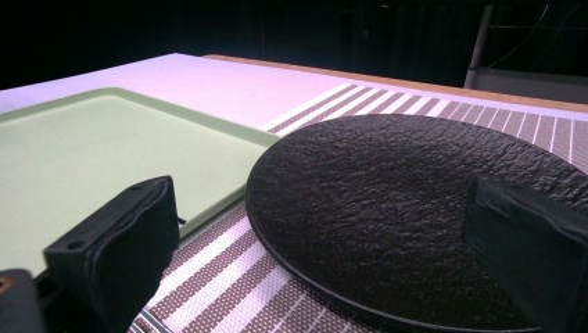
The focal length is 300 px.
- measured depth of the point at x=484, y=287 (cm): 13.2
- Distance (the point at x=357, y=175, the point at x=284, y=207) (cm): 6.7
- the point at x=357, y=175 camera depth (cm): 22.4
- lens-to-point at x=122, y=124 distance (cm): 35.6
